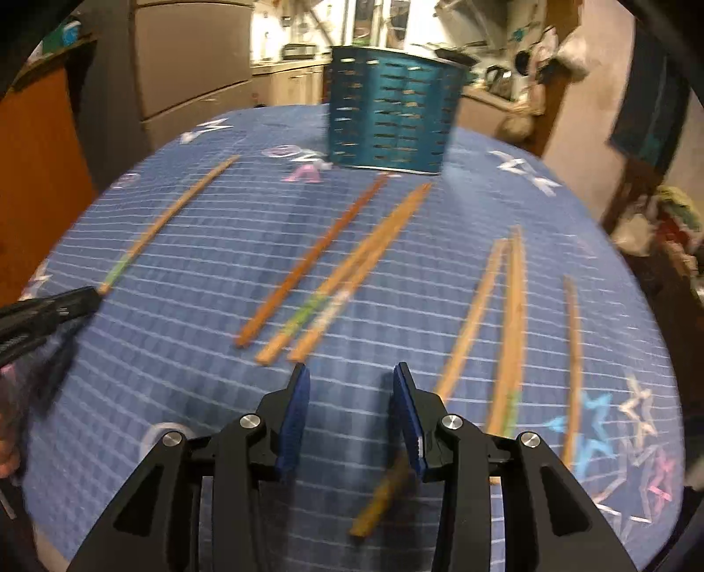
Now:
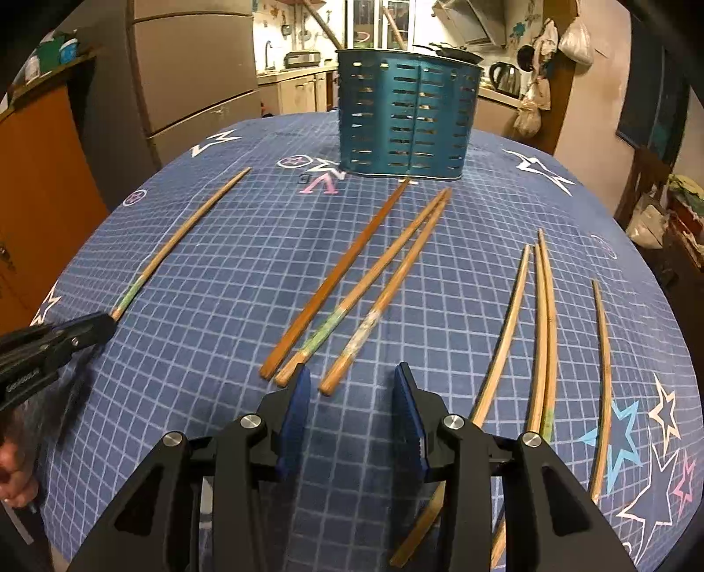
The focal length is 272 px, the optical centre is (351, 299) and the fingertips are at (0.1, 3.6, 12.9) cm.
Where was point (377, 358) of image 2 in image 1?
[344, 333]
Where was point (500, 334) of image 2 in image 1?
[466, 318]
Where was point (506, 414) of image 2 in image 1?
[469, 393]
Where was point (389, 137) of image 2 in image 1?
[374, 131]
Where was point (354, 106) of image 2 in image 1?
[342, 101]
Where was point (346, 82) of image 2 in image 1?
[337, 77]
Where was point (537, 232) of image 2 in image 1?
[513, 228]
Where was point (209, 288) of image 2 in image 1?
[193, 266]
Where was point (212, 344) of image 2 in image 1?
[193, 317]
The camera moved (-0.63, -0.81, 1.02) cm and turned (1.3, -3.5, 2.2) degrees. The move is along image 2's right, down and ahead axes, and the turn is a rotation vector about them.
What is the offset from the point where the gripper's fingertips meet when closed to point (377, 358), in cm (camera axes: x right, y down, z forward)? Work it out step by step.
Same point in image 1: (344, 333)
Lens distortion: small
Without the rotation = (344, 333) rotated by (-1.3, 3.5, -2.2) degrees = (362, 339)
Parallax in y = 339 - 358 = -19 px
Pixels from centre = 339 - 299 = 40 px
Depth = (focal length * move down - pixels from centre * move ahead) / parallax = (272 * (-0.81) - 40 * 1.02) / (-19) = (-220.32 - 40.8) / (-19) = -261.12 / (-19) = 13.7 cm
Right of the camera = (x - centre x) * depth / focal length = (377 - 351) * 13.7 / 272 = 1.3 cm
Down from the camera = (y - centre y) * depth / focal length = (358 - 299) * 13.7 / 272 = 3.0 cm
From the fingertips = (right, down, depth) - fingertips = (1.3, 3.0, 13.7) - (0.1, 3.6, 12.9) = (1.2, -0.6, 0.8) cm
Between the fingers? maybe
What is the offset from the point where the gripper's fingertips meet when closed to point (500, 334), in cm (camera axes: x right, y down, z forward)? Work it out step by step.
Same point in image 1: (466, 318)
Lens distortion: too large to triangulate
Estimated depth ~ 14.3 cm
Right of the camera ~ 8.9 cm
Down from the camera ~ 2.1 cm
From the fingertips = (right, down, depth) - fingertips = (8.9, 2.1, 14.3) - (0.1, 3.6, 12.9) = (8.8, -1.5, 1.4) cm
Between the fingers? no
